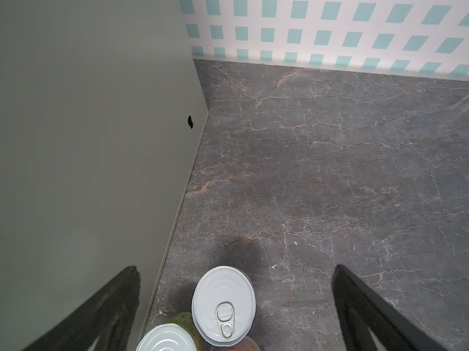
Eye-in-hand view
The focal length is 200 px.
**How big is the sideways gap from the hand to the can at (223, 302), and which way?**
0.5 in to the left, approximately.

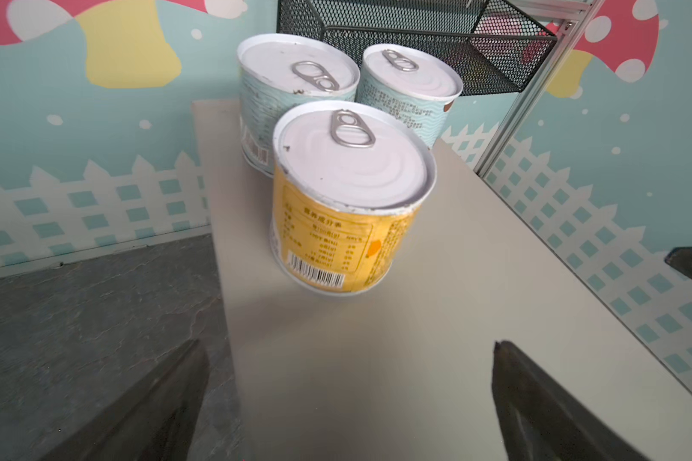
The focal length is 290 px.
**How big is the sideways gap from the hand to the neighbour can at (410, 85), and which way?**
1.8 in to the right, approximately.

